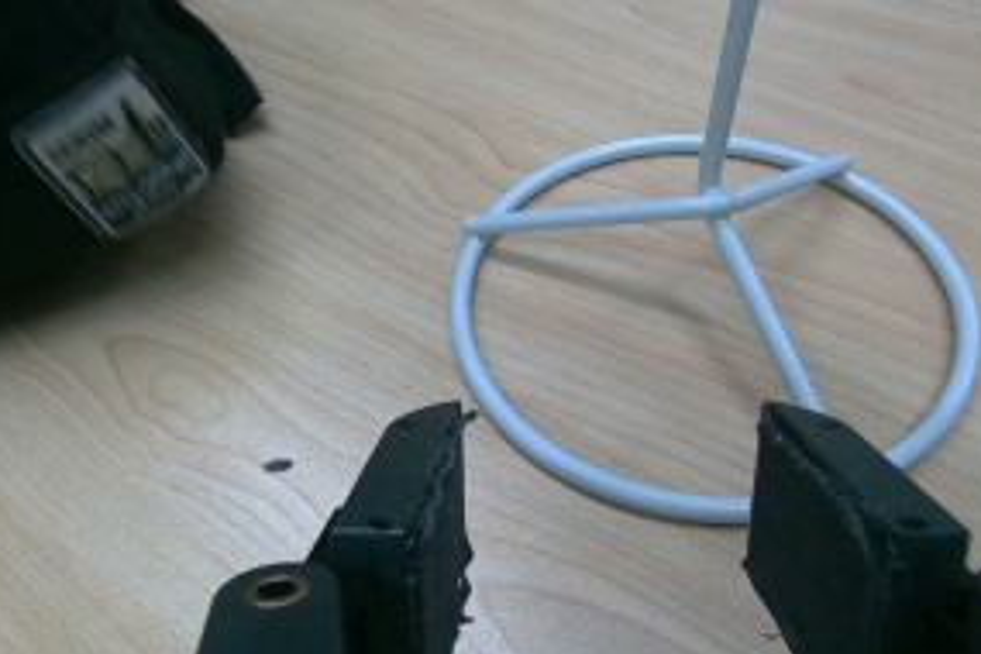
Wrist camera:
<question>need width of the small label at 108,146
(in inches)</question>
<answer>1.3 inches</answer>
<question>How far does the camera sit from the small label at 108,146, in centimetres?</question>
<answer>17.9 centimetres</answer>
